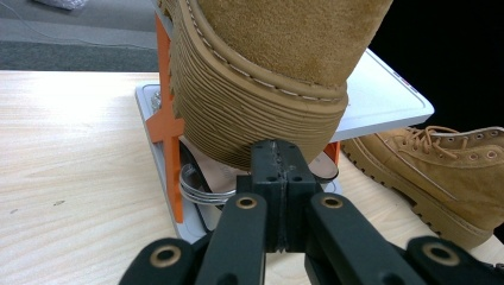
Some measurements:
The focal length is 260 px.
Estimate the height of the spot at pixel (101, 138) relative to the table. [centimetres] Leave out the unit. 0.0
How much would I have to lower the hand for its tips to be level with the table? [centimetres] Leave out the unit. 19.4
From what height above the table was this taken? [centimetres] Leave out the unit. 27.5
